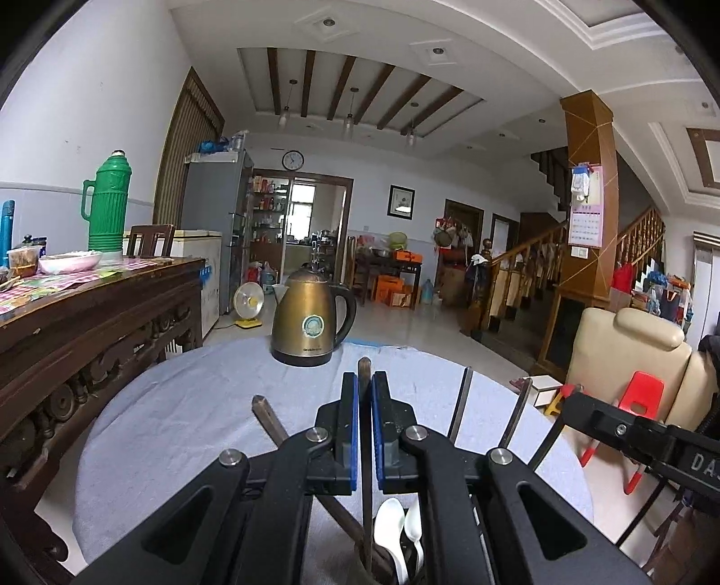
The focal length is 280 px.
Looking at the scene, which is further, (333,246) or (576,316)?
(333,246)

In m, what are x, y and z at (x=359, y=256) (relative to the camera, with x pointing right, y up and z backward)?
(0.009, 0.849, -4.432)

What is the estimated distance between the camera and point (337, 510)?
0.447ft

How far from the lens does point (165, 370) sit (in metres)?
0.48

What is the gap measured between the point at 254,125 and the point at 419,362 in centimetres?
454.5

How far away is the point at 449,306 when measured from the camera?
495.7 centimetres

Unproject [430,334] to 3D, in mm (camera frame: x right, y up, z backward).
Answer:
(837, -304, -3172)

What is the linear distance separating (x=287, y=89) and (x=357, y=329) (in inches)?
123.19

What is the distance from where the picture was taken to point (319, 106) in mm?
3065

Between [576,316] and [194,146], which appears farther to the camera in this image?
[194,146]

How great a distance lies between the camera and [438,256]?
5139mm

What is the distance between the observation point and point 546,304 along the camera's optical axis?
9.567 ft

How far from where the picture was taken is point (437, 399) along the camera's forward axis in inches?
21.64

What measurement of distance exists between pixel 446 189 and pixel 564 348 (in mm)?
3997

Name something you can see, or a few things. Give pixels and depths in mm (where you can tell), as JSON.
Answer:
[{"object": "beige armchair", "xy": [630, 351]}, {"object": "green thermos", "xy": [106, 211]}, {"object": "gold electric kettle", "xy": [311, 319], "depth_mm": 620}, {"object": "thin dark utensil handle", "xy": [366, 450]}, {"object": "dark wooden sideboard", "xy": [90, 314]}]

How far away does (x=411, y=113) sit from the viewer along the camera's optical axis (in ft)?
9.97

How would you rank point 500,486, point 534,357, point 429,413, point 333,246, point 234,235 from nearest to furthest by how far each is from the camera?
1. point 500,486
2. point 429,413
3. point 534,357
4. point 234,235
5. point 333,246

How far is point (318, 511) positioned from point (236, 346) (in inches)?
20.59
